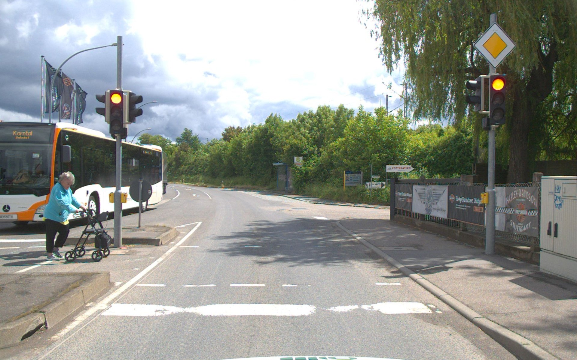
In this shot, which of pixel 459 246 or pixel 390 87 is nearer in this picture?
pixel 459 246

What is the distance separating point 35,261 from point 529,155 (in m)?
18.6

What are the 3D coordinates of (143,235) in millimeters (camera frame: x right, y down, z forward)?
(-3446, 1274, 11193)

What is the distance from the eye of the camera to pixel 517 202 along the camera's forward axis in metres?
8.79

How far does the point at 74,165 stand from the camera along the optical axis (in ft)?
47.6

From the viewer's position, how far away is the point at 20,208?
13.0m

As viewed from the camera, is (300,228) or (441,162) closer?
(300,228)

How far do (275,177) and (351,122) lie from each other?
959 inches

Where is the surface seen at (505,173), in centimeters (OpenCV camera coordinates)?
(968, -16, 2214)

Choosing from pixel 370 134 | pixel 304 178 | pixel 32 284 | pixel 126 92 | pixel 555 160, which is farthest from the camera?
pixel 304 178

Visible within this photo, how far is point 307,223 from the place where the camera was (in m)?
16.1

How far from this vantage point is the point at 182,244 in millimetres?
11058

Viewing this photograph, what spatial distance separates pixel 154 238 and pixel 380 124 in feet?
88.2

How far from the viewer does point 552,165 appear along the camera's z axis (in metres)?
20.2

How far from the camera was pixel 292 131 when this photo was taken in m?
50.3

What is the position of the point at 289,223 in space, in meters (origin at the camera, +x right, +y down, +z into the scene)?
(-0.11, 1.48, 16.46)

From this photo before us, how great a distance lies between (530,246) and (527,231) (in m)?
0.36

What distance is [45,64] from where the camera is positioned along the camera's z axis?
28082 millimetres

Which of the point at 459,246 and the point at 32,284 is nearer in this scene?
the point at 32,284

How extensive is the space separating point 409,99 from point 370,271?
1455 cm

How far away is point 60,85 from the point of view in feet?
94.9

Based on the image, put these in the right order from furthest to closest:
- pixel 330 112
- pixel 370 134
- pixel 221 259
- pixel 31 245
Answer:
pixel 330 112 > pixel 370 134 > pixel 31 245 > pixel 221 259

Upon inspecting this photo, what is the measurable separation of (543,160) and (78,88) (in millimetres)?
30519
